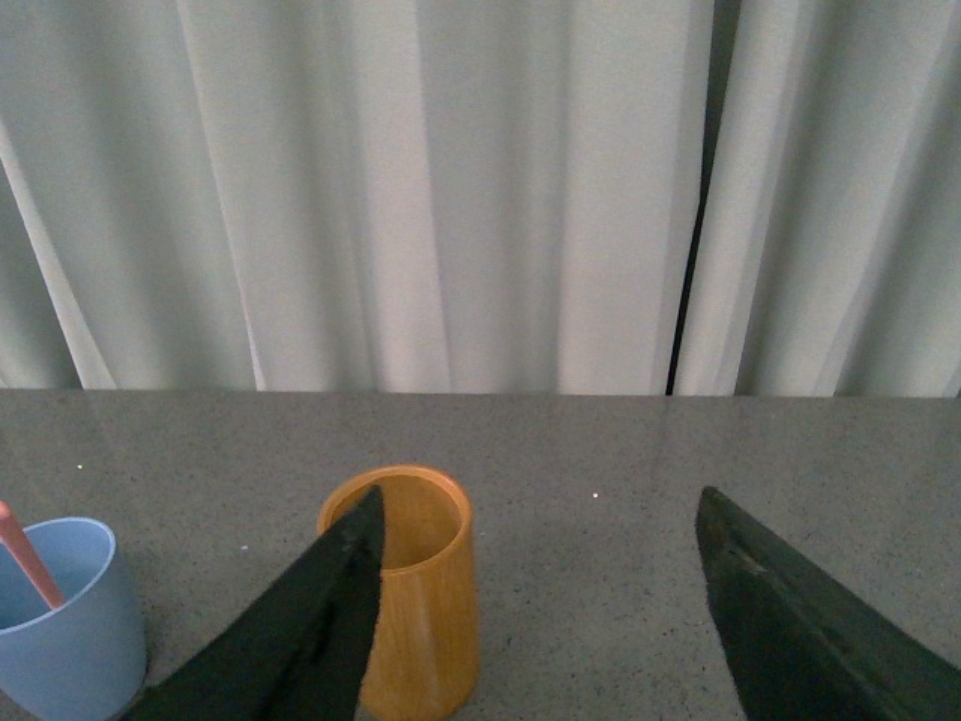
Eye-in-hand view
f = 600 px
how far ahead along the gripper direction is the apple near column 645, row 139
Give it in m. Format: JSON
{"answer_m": null}
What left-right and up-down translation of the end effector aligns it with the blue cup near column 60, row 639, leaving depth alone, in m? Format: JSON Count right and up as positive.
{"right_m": -0.22, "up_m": -0.20}
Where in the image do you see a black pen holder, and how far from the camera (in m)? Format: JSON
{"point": null, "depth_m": null}
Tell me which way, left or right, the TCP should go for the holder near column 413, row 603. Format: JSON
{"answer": "left"}
